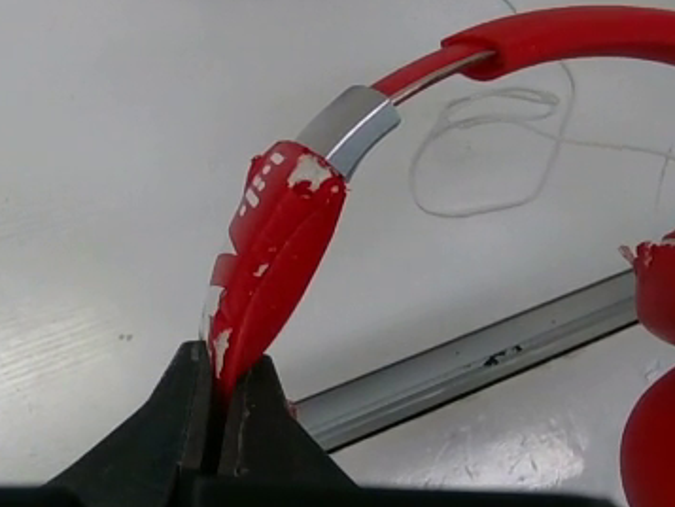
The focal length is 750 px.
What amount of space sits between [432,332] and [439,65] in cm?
45.6

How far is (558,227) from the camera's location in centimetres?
62.5

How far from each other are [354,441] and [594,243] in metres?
0.264

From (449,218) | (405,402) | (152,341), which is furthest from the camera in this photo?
(449,218)

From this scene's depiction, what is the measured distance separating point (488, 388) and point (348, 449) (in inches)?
4.67

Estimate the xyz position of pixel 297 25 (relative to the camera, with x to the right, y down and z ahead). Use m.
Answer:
(-0.032, -0.179, 0.591)

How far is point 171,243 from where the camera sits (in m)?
0.524

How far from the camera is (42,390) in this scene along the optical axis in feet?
1.560

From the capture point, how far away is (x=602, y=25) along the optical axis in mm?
132

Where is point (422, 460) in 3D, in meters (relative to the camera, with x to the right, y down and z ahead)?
(0.061, 0.150, 0.540)

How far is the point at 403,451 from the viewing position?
1.764ft

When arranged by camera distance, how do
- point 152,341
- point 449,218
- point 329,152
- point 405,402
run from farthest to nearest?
point 449,218
point 405,402
point 152,341
point 329,152

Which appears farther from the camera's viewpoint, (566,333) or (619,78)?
(619,78)

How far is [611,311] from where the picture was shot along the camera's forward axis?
62.4cm

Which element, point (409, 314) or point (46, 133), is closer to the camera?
point (46, 133)

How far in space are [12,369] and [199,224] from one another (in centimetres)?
16.4

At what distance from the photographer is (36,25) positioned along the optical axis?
52.7 cm

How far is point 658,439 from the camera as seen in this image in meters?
0.191

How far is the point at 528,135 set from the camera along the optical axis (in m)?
0.635

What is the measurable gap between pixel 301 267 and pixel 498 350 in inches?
19.10

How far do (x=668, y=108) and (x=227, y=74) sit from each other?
39.1 centimetres

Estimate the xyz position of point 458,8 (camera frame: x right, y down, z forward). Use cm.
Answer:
(10.0, -20.4, 64.0)

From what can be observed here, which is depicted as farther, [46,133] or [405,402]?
[405,402]
